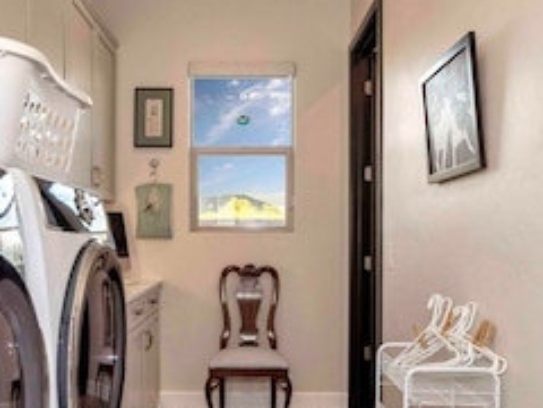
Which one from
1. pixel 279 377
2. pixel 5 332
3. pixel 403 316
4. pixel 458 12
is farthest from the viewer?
pixel 279 377

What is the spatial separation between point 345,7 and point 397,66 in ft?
4.42

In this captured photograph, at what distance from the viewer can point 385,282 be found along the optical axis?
9.95 ft

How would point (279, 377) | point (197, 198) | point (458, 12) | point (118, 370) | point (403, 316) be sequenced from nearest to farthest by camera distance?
1. point (118, 370)
2. point (458, 12)
3. point (403, 316)
4. point (279, 377)
5. point (197, 198)

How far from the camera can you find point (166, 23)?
13.1 ft

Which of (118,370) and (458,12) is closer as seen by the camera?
(118,370)

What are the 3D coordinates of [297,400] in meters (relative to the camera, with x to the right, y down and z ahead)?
(0.16, 1.30, 3.89)

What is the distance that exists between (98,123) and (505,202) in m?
2.50

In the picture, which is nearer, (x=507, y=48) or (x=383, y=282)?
(x=507, y=48)

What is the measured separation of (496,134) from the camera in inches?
67.1

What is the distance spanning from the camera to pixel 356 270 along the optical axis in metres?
3.82

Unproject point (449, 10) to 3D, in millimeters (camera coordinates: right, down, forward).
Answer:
(590, -639, 2133)

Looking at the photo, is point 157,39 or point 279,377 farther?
point 157,39

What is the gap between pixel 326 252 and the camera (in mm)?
3978

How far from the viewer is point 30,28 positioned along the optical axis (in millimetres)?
2463

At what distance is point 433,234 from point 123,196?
2.30 metres

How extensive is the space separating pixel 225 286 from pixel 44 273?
2873mm

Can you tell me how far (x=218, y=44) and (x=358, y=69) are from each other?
921 mm

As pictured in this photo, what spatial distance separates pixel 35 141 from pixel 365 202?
2.72 m

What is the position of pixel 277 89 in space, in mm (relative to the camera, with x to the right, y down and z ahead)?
(23, -737, 4078)

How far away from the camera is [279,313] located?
3928mm

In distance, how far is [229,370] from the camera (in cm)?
337

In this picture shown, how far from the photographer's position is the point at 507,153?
164 centimetres
